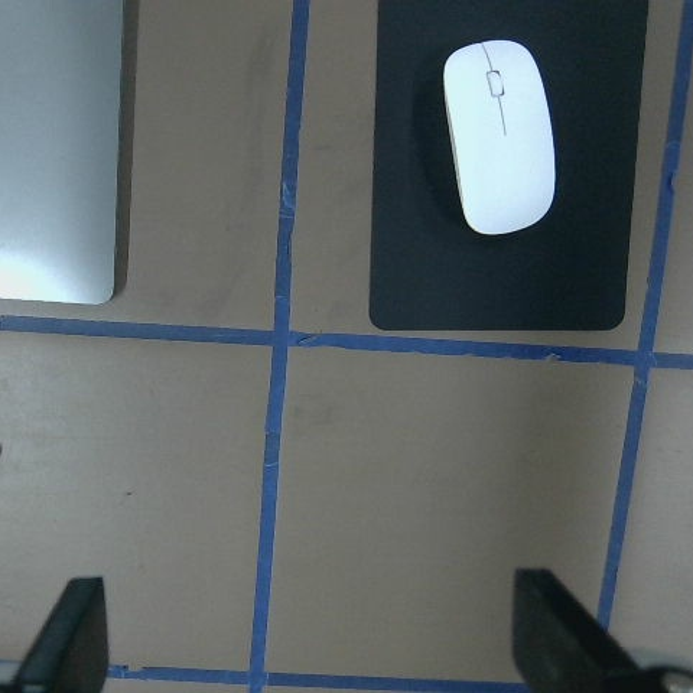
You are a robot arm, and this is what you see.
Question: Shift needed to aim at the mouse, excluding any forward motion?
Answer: 0.129m to the right and 0.168m up.

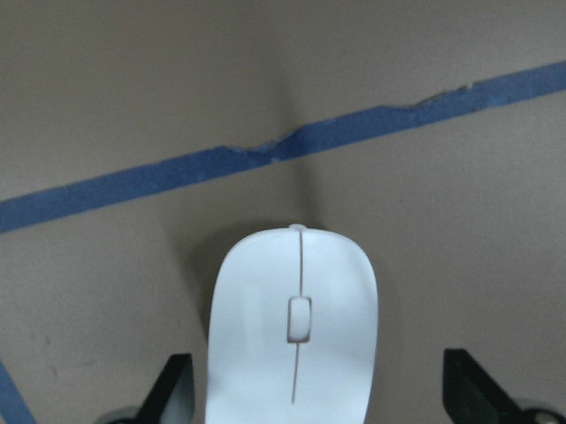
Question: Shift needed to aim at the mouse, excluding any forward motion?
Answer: 0.009m to the left and 0.020m up.

